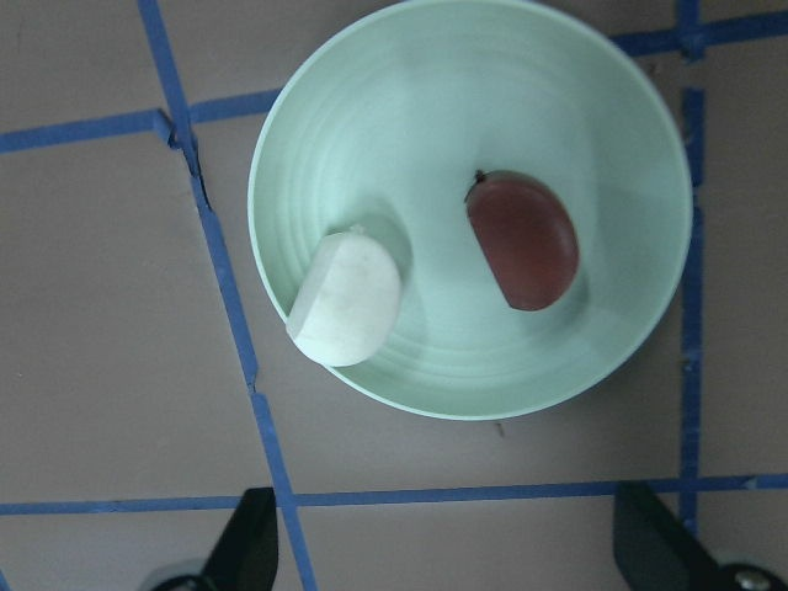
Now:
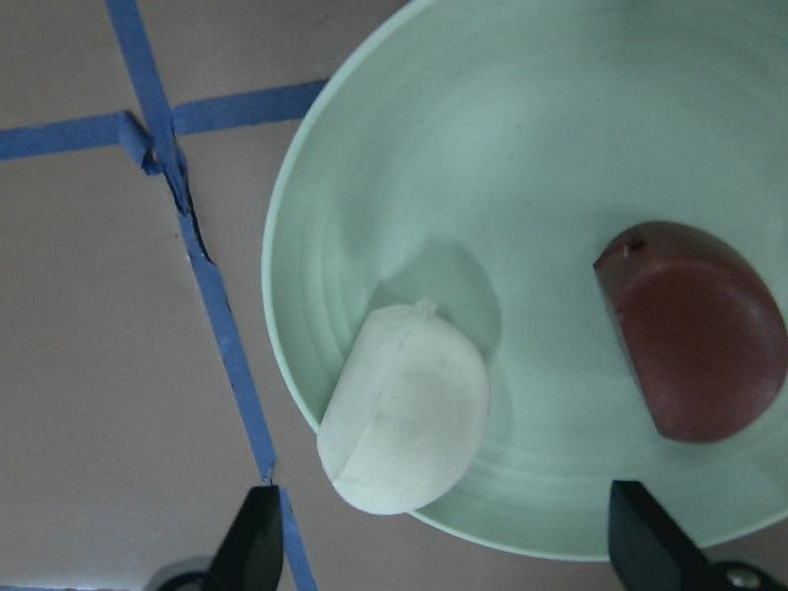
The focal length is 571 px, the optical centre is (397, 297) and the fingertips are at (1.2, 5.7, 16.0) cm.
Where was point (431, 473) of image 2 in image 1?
[361, 335]
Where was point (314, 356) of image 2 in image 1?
[284, 272]
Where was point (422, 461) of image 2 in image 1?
[354, 325]
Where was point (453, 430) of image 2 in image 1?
[374, 305]
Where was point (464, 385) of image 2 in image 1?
[381, 275]
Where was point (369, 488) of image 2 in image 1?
[319, 342]
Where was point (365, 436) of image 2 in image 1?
[315, 305]
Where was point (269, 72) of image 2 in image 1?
[253, 82]
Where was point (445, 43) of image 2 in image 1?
[360, 61]
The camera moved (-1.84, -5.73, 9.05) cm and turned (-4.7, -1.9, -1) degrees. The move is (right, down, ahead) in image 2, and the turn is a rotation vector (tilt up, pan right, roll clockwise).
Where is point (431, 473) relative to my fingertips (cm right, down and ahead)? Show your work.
In image 1: (361, 335)
Lens distortion: small
With the camera's turn undone = (361, 335) rotated by (4.7, 1.9, 1) degrees = (380, 288)
Parallax in y = 288 - 473 = -185 px
Pixels from centre = 288 - 297 = -9 px
Depth = (focal length * move down - pixels from centre * move ahead) / parallax = (571 * (-5.73) - (-9) * 9.05) / (-185) = (-3271.83 - (-81.45)) / (-185) = -3190.38 / (-185) = 17.2 cm
Right of the camera = (x - centre x) * depth / focal length = (431 - 397) * 17.2 / 571 = 1.0 cm
Down from the camera = (y - centre y) * depth / focal length = (473 - 297) * 17.2 / 571 = 5.3 cm
Offset = (right, down, depth) - fingertips = (1.0, 5.3, 17.2) - (1.2, 5.7, 16.0) = (-0.2, -0.4, 1.2) cm
Between the fingers? maybe
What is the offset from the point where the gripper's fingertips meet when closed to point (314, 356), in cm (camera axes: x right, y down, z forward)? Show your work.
In image 1: (284, 272)
Lens distortion: small
With the camera's turn undone = (284, 272) rotated by (4.7, 1.9, 1) degrees = (304, 223)
Parallax in y = 223 - 356 = -133 px
Pixels from centre = 223 - 297 = -74 px
Depth = (focal length * move down - pixels from centre * move ahead) / parallax = (571 * (-5.73) - (-74) * 9.05) / (-133) = (-3271.83 - (-669.7)) / (-133) = -2602.13 / (-133) = 19.6 cm
Right of the camera = (x - centre x) * depth / focal length = (314 - 397) * 19.6 / 571 = -2.8 cm
Down from the camera = (y - centre y) * depth / focal length = (356 - 297) * 19.6 / 571 = 2.0 cm
Offset = (right, down, depth) - fingertips = (-2.8, 2.0, 19.6) - (1.2, 5.7, 16.0) = (-4.0, -3.7, 3.6) cm
Between the fingers? no
